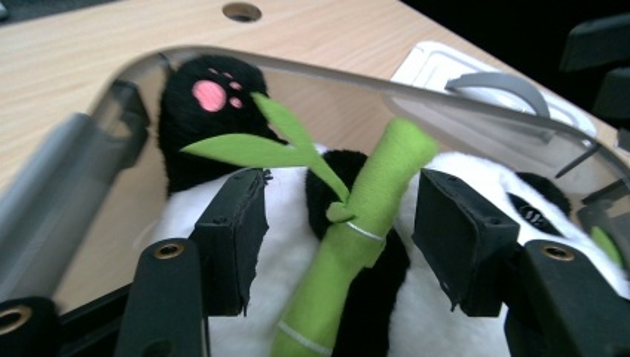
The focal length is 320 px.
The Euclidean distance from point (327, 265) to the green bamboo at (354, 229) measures 17mm.
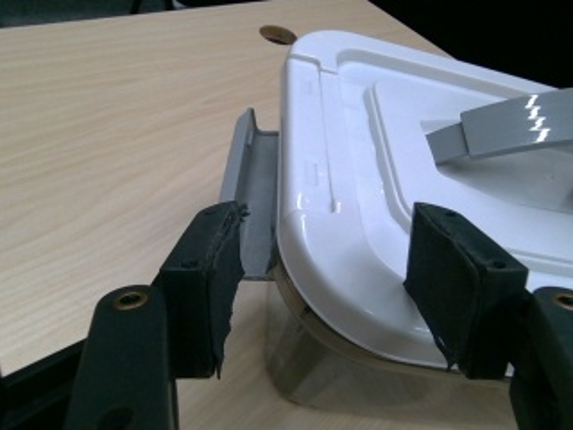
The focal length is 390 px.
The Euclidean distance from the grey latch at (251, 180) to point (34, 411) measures 129mm.
